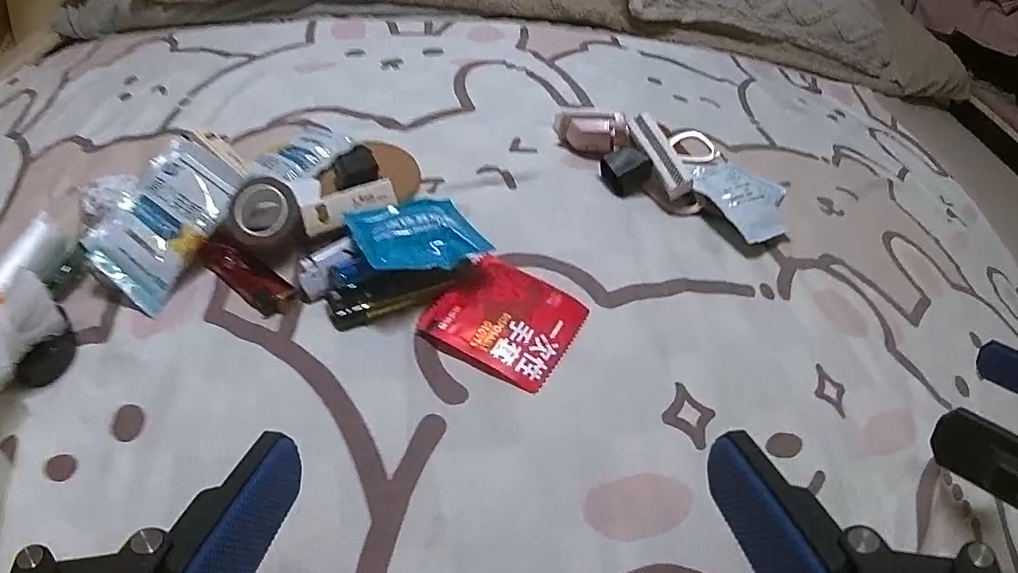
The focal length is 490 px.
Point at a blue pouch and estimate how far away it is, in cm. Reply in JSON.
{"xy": [414, 229], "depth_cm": 24.5}
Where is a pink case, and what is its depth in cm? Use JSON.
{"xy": [588, 130], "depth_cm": 34.7}
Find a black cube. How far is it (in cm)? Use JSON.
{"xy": [623, 169], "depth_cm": 32.3}
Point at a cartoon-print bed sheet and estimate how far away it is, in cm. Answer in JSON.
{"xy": [506, 547], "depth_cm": 16.4}
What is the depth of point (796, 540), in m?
0.066
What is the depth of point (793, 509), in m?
0.073
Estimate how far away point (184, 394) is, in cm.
19.0
